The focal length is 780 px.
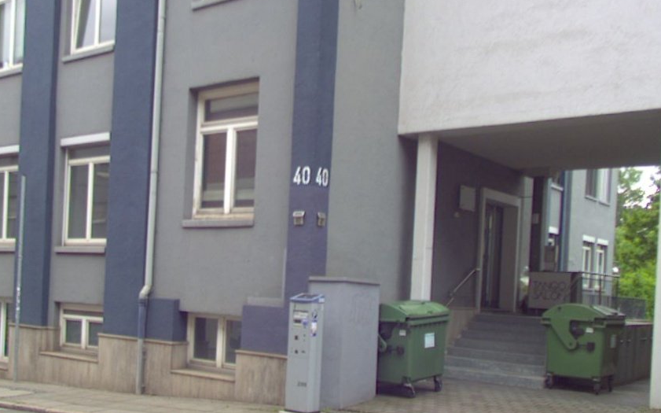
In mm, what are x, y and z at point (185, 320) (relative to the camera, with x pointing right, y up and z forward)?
(-2559, -1944, 13549)

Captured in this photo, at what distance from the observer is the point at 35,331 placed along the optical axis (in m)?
15.3

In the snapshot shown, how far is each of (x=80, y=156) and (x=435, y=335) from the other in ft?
28.4

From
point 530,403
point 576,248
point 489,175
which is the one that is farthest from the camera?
point 576,248

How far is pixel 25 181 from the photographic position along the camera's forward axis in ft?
52.2

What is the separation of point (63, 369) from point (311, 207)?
6.44 m

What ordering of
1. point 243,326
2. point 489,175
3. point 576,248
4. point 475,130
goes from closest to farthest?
point 243,326
point 475,130
point 489,175
point 576,248

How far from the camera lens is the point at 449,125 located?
13.8 metres

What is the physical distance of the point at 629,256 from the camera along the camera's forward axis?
5829cm

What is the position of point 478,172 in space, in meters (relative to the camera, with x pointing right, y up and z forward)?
(3.05, 0.66, 17.31)

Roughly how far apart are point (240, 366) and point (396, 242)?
3.73m

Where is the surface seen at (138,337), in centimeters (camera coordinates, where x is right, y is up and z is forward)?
(-340, -225, 1353)

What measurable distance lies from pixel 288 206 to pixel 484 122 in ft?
11.7

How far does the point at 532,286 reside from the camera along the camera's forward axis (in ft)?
60.9

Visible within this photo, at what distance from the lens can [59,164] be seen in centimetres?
1566

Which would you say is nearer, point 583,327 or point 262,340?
point 262,340

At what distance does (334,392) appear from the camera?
11.4 meters

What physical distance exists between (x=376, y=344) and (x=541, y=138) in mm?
5468

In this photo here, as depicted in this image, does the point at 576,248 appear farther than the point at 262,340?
Yes

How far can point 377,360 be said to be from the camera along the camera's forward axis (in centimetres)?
1223

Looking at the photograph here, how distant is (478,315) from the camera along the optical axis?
16777mm

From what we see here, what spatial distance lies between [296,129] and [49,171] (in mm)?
6281

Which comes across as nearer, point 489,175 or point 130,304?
point 130,304
